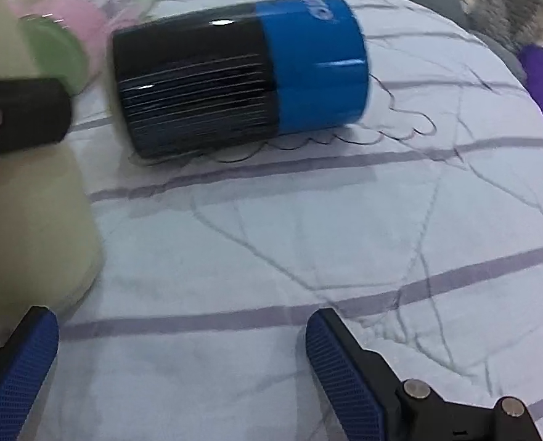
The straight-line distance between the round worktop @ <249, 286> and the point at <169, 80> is 8.2 cm.
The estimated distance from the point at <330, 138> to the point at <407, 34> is 15.2 cm.
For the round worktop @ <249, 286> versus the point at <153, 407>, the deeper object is the round worktop @ <249, 286>.
